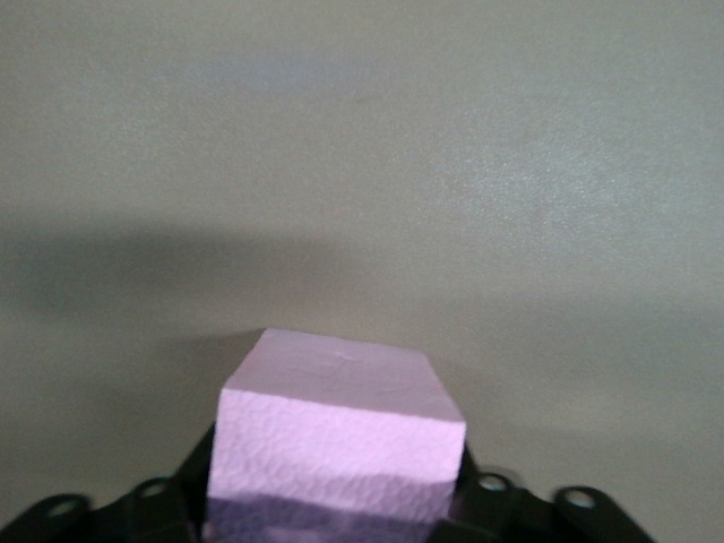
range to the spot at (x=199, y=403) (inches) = 6.6
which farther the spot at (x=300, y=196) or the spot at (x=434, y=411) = spot at (x=300, y=196)
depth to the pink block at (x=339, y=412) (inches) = 4.0
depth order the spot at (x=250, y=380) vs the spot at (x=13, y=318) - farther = spot at (x=13, y=318)
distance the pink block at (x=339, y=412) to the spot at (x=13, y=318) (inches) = 5.5
